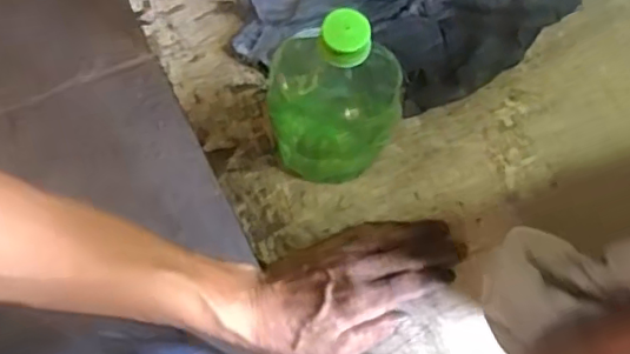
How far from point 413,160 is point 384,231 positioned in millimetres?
80

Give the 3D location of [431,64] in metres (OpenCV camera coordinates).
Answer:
(0.102, -0.098, 0.576)

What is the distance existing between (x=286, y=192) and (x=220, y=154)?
0.067 meters

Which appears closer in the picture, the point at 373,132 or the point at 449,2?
the point at 373,132

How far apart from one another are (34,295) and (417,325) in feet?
0.854

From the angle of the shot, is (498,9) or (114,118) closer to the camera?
(498,9)

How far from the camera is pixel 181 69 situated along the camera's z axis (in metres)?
0.618

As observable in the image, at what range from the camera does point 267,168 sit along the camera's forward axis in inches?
22.55

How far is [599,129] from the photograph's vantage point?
55.5 cm

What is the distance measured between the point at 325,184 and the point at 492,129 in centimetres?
15.0

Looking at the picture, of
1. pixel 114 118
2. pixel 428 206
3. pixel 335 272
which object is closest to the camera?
pixel 335 272

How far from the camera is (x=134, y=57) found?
154.6 cm

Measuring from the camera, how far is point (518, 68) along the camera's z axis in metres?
0.580

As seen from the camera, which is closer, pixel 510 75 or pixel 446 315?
pixel 446 315

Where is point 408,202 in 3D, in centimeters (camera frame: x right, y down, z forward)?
(7.7, 2.1, 55.3)

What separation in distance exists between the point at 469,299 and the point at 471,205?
75 mm

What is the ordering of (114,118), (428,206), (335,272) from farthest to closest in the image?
1. (114,118)
2. (428,206)
3. (335,272)

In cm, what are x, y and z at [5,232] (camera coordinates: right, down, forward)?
(-16.3, 2.8, 38.9)

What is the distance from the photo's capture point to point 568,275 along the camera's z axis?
287 mm

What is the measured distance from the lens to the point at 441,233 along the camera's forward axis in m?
0.530

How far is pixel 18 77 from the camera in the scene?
1.566 m

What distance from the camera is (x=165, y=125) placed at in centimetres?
151.6

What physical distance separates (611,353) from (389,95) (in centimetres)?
25.0
